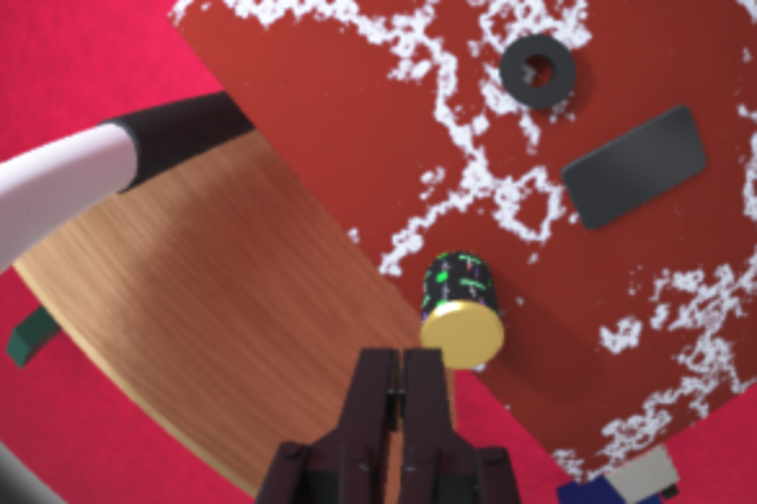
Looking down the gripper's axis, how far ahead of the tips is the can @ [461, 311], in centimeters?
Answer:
Approximately 20 centimeters.
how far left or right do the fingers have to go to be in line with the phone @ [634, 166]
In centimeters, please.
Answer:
Just about 22 centimeters to the right.
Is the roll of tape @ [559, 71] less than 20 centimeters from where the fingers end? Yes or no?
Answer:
No
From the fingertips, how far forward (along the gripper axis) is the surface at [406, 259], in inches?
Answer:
12 inches more.
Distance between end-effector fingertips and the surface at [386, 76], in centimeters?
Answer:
33 centimeters away.
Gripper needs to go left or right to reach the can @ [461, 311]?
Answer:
Right.
